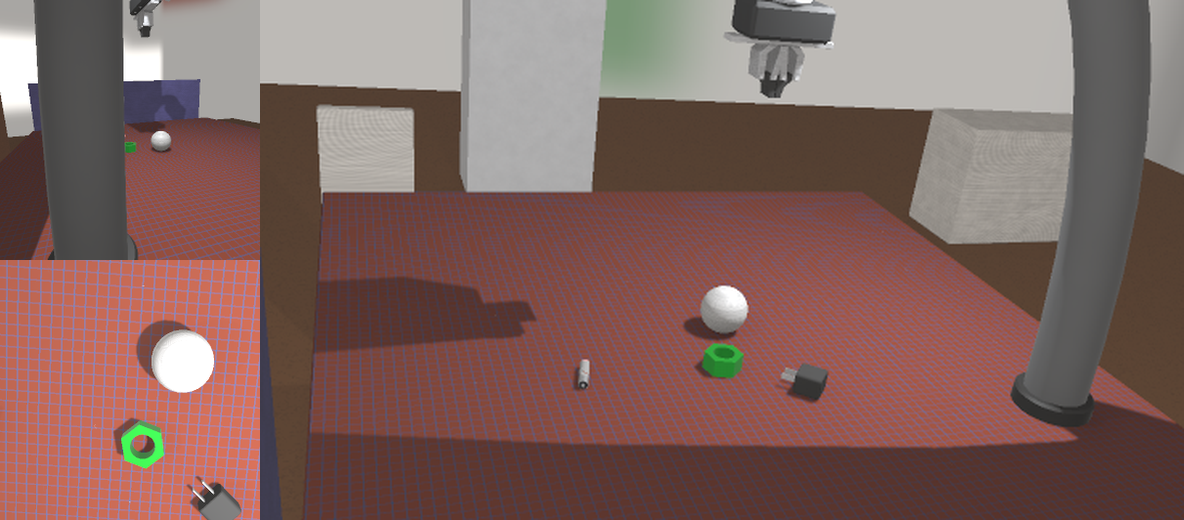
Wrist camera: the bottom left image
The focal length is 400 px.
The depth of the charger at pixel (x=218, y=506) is 39 centimeters.
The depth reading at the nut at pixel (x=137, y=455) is 40 centimeters.
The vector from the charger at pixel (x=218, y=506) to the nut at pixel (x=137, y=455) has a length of 9 centimeters.
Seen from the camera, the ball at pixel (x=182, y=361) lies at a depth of 34 centimeters.
